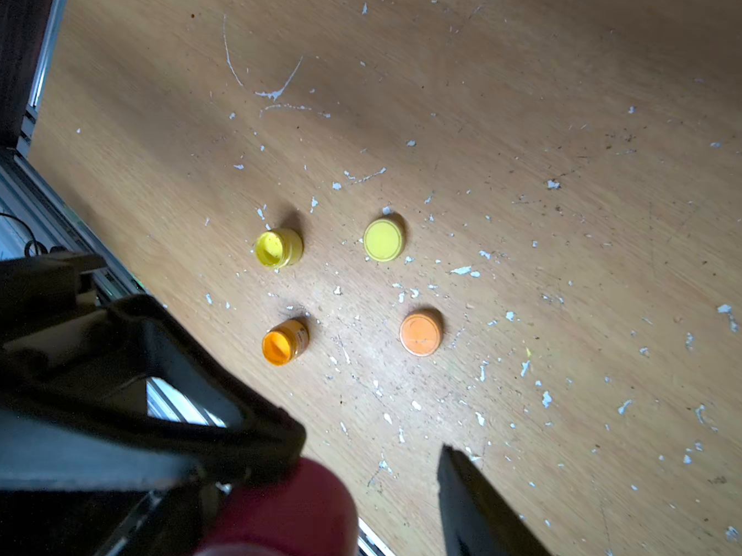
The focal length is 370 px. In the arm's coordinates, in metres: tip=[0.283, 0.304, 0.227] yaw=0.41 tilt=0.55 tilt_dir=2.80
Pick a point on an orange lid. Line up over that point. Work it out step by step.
Orange lid: pixel (421, 333)
Spot straight below the gripper: (321, 473)
Offset right in the image: about -0.009 m (measured in the arm's xy plane; from this camera angle, the point appears right of the landing spot)
Offset up in the image: about -0.020 m (measured in the arm's xy plane; from this camera angle, the point appears above the landing spot)
Image right, in the arm's axes = (cos(yaw), sin(yaw)) = (cos(0.41), sin(0.41)) = (0.917, 0.399)
Image up, in the arm's axes = (-sin(yaw), cos(yaw)) = (-0.399, 0.917)
Move = offset right * image right + offset up * image up = -0.009 * (0.917, 0.399) + (-0.020) * (-0.399, 0.917) = (0.000, -0.022) m
New position = tip + move = (0.283, 0.304) + (0.000, -0.022) = (0.283, 0.282) m
Distance to move = sqrt(0.000^2 + (-0.022)^2) = 0.022 m
Lined up before moving (within 0.02 m)? 0.022 >= 0.02, so no
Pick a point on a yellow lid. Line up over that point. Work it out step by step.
Yellow lid: pixel (383, 240)
Spot straight below the gripper: (321, 473)
Offset right in the image: about -0.039 m (measured in the arm's xy plane; from this camera angle, the point appears right of the landing spot)
Offset up in the image: about 0.048 m
Image right, in the arm's axes = (cos(yaw), sin(yaw)) = (cos(0.41), sin(0.41)) = (0.917, 0.399)
Image up, in the arm's axes = (-sin(yaw), cos(yaw)) = (-0.399, 0.917)
Move = offset right * image right + offset up * image up = -0.039 * (0.917, 0.399) + 0.048 * (-0.399, 0.917) = (-0.055, 0.028) m
New position = tip + move = (0.283, 0.304) + (-0.055, 0.028) = (0.228, 0.332) m
Distance to move = sqrt((-0.055)^2 + 0.028^2) = 0.062 m
Lined up before moving (within 0.02 m)? 0.062 >= 0.02, so no
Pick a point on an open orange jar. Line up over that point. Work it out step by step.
Open orange jar: pixel (284, 342)
Spot straight below the gripper: (321, 473)
Offset right in the image: about -0.122 m
Offset up in the image: about -0.037 m (measured in the arm's xy plane; from this camera angle, the point appears above the landing spot)
Image right, in the arm's axes = (cos(yaw), sin(yaw)) = (cos(0.41), sin(0.41)) = (0.917, 0.399)
Image up, in the arm's axes = (-sin(yaw), cos(yaw)) = (-0.399, 0.917)
Move = offset right * image right + offset up * image up = -0.122 * (0.917, 0.399) + (-0.037) * (-0.399, 0.917) = (-0.097, -0.083) m
New position = tip + move = (0.283, 0.304) + (-0.097, -0.083) = (0.186, 0.221) m
Distance to move = sqrt((-0.097)^2 + (-0.083)^2) = 0.128 m
Lined up before moving (within 0.02 m)? 0.128 >= 0.02, so no
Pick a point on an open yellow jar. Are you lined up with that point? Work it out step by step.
Open yellow jar: pixel (279, 248)
Spot straight below the gripper: (321, 473)
Offset right in the image: about -0.130 m
Offset up in the image: about 0.040 m
Image right, in the arm's axes = (cos(yaw), sin(yaw)) = (cos(0.41), sin(0.41)) = (0.917, 0.399)
Image up, in the arm's axes = (-sin(yaw), cos(yaw)) = (-0.399, 0.917)
Move = offset right * image right + offset up * image up = -0.130 * (0.917, 0.399) + 0.040 * (-0.399, 0.917) = (-0.135, -0.015) m
New position = tip + move = (0.283, 0.304) + (-0.135, -0.015) = (0.148, 0.289) m
Distance to move = sqrt((-0.135)^2 + (-0.015)^2) = 0.136 m
Lined up (within 0.02 m)? 0.136 >= 0.02, so no
